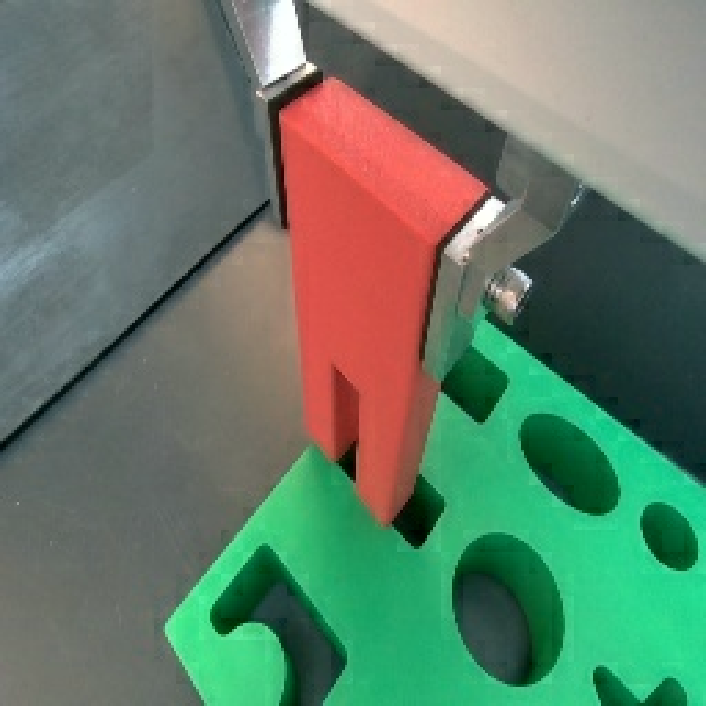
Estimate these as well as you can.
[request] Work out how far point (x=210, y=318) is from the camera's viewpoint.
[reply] Roughly 0.362 metres.
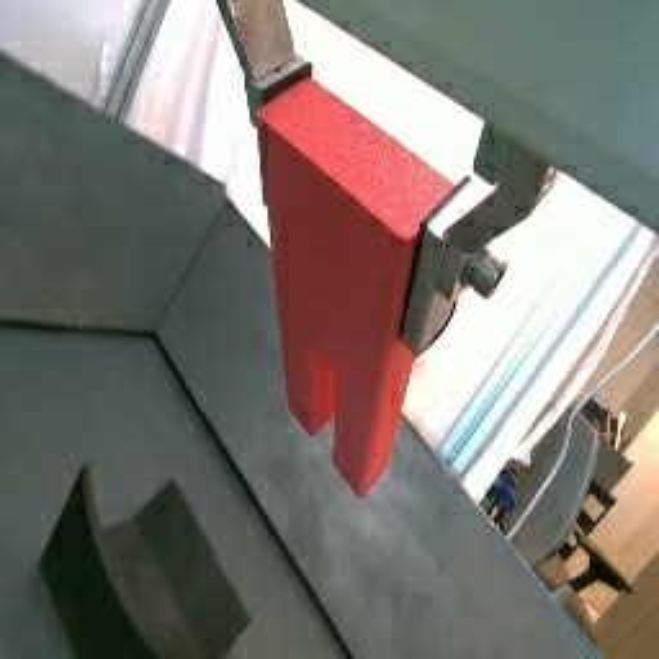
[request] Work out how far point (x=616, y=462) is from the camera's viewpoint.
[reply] Roughly 3.441 metres.
